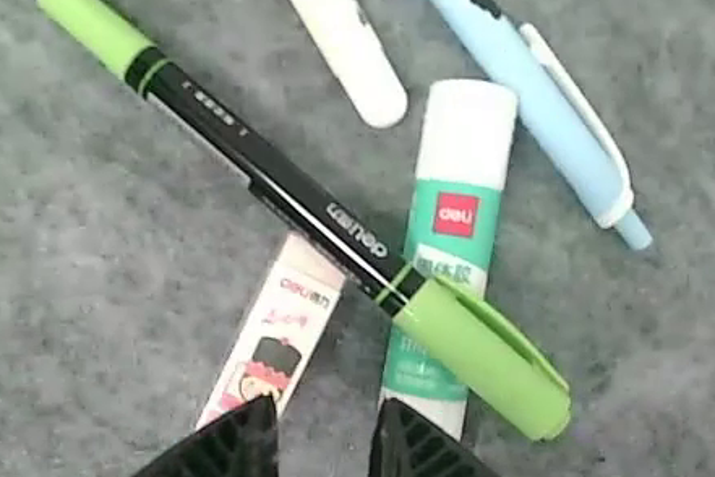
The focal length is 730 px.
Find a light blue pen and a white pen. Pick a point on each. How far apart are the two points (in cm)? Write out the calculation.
Light blue pen: pixel (506, 65), depth ≈ 16.5 cm
White pen: pixel (326, 13), depth ≈ 15.8 cm
Gap across the image ≈ 4.1 cm
Depth gap = 16.5 - 15.8 = 0.7 cm
Total distance = sqrt(gap across the image^2 + depth gap^2) = sqrt(4.1^2 + 0.7^2) = 4.2 cm
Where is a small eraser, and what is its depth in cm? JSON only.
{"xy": [278, 344], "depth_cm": 15.6}
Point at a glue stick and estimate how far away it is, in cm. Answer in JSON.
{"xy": [448, 224], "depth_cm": 15.8}
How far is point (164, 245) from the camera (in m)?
0.165
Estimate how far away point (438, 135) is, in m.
0.160
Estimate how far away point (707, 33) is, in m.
0.178
